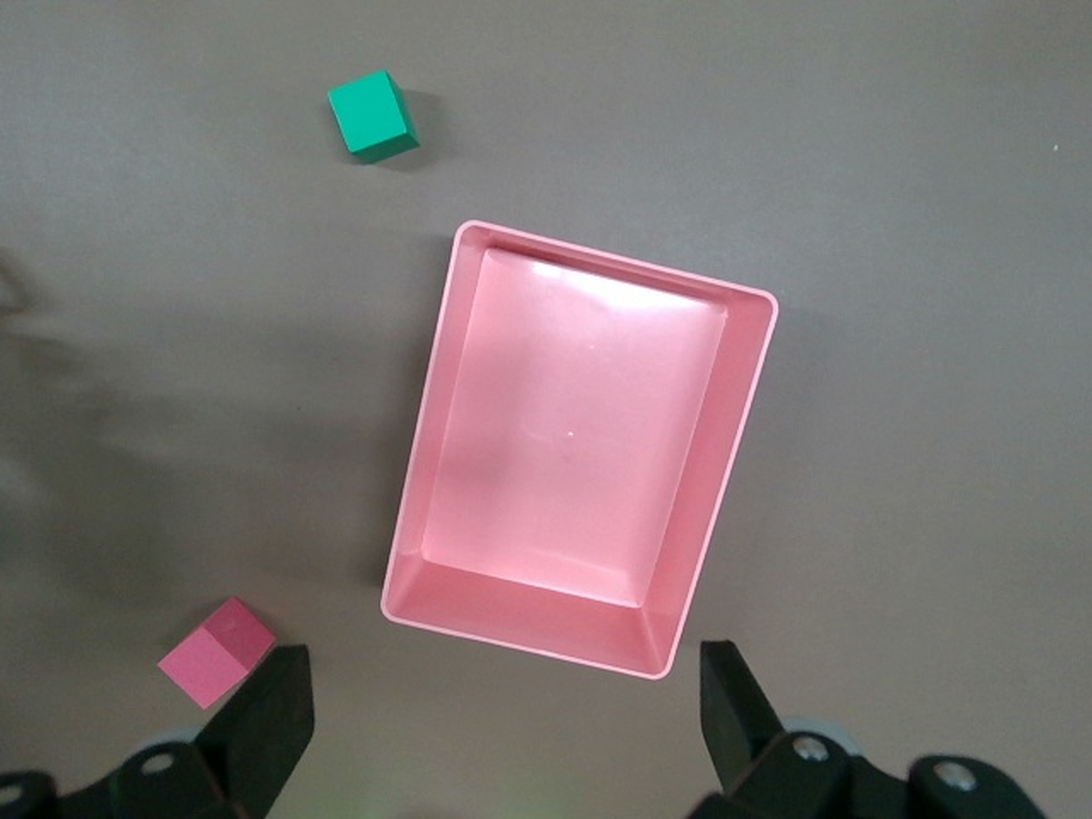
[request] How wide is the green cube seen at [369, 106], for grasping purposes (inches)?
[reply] 2.0
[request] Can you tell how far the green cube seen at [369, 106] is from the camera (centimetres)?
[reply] 49.9
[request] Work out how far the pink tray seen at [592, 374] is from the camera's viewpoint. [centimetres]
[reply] 58.7
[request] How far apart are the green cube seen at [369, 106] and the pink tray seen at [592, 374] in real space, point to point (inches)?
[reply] 11.0
